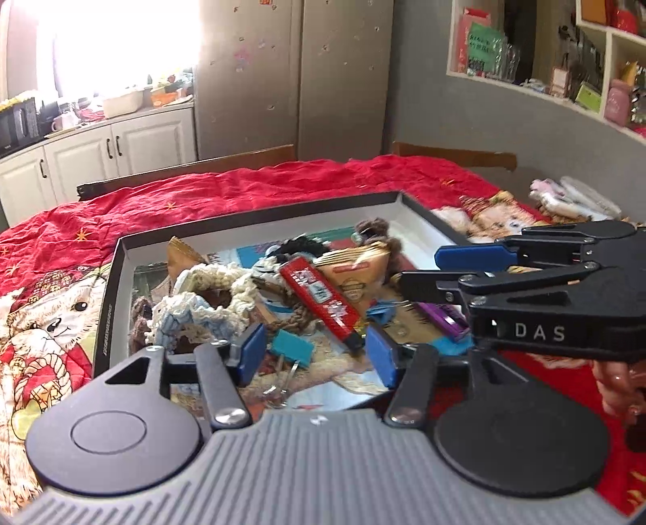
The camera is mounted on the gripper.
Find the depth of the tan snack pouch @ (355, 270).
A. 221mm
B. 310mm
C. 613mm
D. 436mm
A

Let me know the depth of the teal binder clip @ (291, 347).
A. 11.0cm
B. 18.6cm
B

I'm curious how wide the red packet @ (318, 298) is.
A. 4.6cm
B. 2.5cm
B

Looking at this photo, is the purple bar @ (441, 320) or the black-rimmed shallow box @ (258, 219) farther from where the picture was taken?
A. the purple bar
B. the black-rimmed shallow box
B

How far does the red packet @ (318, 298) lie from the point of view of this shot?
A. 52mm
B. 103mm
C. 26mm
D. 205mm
D

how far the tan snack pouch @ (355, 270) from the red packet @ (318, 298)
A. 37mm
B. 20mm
A

